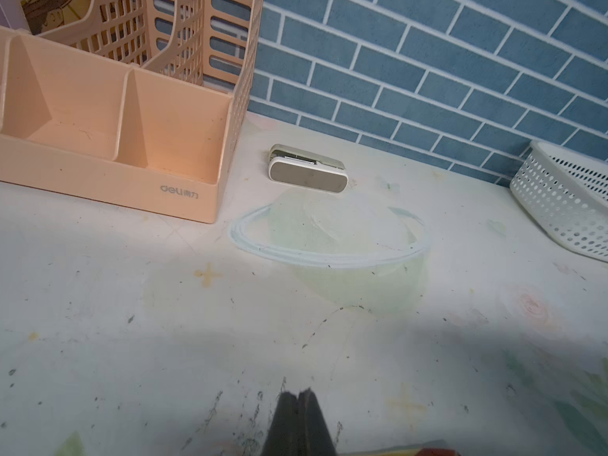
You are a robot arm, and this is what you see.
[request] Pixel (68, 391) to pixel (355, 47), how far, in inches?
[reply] 20.2 inches
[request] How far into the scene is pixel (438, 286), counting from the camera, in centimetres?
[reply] 29.8 centimetres
